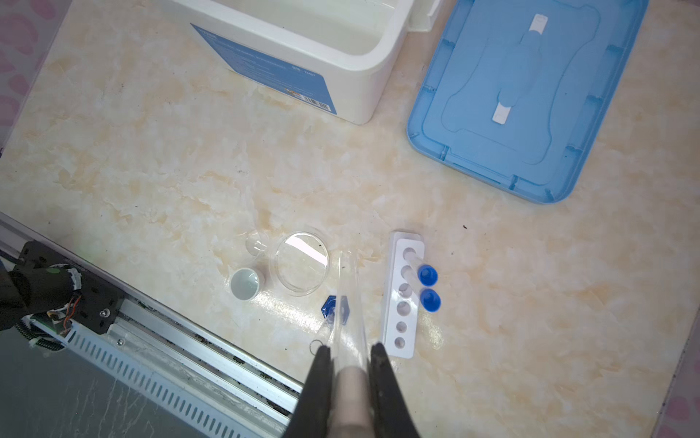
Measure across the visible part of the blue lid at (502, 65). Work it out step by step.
True span ≈ 24.8 cm
Edges: (440, 40), (607, 107)
Span in the image = √((607 − 440)² + (107 − 40)²) = 180 px
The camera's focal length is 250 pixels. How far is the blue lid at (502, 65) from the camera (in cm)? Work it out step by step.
Distance = focal length × true span / span in the image = 250 × 24.8 / 180 = 34.4 cm
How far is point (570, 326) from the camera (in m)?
0.340
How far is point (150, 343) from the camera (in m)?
0.394
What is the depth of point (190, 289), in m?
0.395
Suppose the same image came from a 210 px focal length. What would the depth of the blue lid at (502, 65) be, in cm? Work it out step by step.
Distance = focal length × true span / span in the image = 210 × 24.8 / 180 = 28.9 cm
